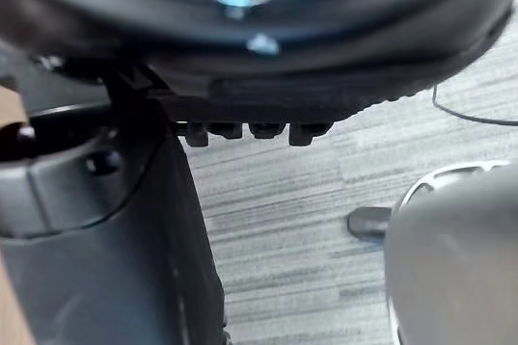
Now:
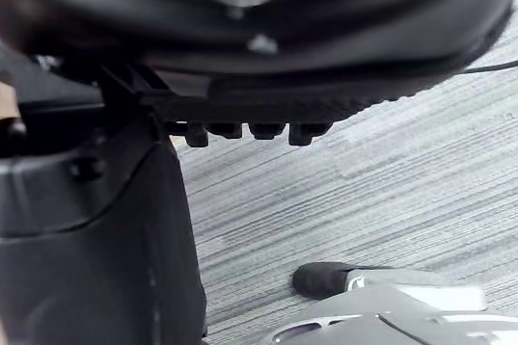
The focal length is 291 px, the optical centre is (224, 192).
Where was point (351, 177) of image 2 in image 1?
[352, 182]
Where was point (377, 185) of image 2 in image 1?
[376, 194]
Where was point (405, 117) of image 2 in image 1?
[419, 129]
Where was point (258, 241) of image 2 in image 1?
[246, 229]
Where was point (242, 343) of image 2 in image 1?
hidden
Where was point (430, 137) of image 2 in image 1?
[440, 155]
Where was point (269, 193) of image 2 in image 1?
[267, 182]
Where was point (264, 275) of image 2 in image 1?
[247, 263]
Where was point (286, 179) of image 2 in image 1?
[286, 172]
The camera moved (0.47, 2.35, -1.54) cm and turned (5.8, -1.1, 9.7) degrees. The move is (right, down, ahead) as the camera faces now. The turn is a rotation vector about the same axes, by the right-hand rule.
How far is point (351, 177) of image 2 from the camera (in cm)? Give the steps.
In image 1: (352, 182)
Lens distortion: small
Without the rotation = (352, 182) rotated by (-5.8, 1.1, -9.7) degrees = (357, 189)
Parallax in y = 189 − 177 = 12 px
Pixels from centre = 189 − 192 = -3 px
Depth = (focal length × move down − pixels from centre × move ahead) / parallax = (291 × 2.35 − (-3) × (-1.54)) / 12 = (683.85 − 4.62) / 12 = 679.23 / 12 = 56.6 cm
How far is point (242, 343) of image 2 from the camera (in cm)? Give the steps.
In image 1: hidden, so can't triangulate
Depth ≈ 54.7 cm
